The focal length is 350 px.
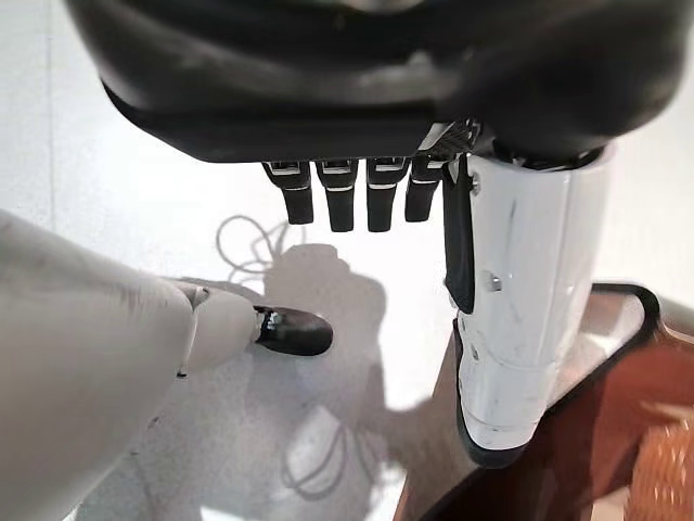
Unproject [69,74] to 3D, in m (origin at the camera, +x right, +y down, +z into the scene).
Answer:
(-0.440, -0.278, 0.541)

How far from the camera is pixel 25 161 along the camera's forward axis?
500 mm

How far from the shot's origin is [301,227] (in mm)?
557

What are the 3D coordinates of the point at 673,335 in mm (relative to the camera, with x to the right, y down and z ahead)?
(212, 54, 236)

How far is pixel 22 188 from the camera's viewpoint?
19.36 inches

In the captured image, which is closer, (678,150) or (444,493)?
(444,493)

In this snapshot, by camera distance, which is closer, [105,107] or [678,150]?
[105,107]

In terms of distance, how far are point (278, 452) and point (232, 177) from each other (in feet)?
1.325

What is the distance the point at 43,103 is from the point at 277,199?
14.42 inches

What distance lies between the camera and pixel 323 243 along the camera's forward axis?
55.8 cm

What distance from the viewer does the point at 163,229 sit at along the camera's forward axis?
0.515 metres

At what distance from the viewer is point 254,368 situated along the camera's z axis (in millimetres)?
494

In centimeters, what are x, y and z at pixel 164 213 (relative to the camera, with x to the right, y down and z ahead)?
(-28.4, -6.2, 52.1)

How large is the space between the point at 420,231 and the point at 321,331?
0.235m

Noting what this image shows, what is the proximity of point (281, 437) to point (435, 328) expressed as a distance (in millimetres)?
274

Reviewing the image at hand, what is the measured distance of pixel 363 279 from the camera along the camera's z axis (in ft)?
1.826

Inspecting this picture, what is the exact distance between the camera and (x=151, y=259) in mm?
503

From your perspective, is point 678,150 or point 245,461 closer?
point 245,461

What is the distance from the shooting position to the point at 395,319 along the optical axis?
1.806 feet

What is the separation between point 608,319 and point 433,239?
0.348 meters

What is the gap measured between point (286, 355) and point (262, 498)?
0.588 feet
